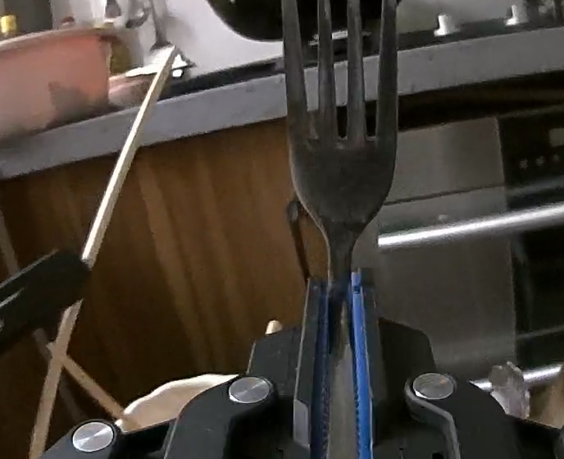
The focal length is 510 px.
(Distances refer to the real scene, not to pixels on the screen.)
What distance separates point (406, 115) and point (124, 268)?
403mm

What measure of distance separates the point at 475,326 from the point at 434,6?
724mm

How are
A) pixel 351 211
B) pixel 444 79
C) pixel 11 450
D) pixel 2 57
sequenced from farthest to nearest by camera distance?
1. pixel 11 450
2. pixel 2 57
3. pixel 444 79
4. pixel 351 211

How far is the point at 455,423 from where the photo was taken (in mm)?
71

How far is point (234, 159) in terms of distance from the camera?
22.20 inches

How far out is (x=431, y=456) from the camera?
7.0cm

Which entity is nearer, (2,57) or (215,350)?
(2,57)

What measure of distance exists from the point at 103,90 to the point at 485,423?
0.687 m

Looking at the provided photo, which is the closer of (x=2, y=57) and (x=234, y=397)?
(x=234, y=397)

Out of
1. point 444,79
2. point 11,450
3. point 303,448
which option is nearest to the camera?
point 303,448

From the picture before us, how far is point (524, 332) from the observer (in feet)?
1.869

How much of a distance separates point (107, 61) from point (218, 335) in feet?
1.330

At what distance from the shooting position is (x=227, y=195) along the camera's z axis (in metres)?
0.580

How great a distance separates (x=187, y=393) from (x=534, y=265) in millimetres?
451

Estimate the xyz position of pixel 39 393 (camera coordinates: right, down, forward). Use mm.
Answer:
(-379, 261, 694)

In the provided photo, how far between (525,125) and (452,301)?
0.729ft

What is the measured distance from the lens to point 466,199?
0.530 meters

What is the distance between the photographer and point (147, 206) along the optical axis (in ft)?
1.984

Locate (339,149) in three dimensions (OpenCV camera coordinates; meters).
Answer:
(0.014, -0.019, 0.119)

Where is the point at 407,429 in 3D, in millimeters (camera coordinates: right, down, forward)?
(19, 33, 76)

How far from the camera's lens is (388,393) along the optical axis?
0.270 feet

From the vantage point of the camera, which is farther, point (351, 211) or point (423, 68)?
point (423, 68)

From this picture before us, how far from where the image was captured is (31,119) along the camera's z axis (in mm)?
570
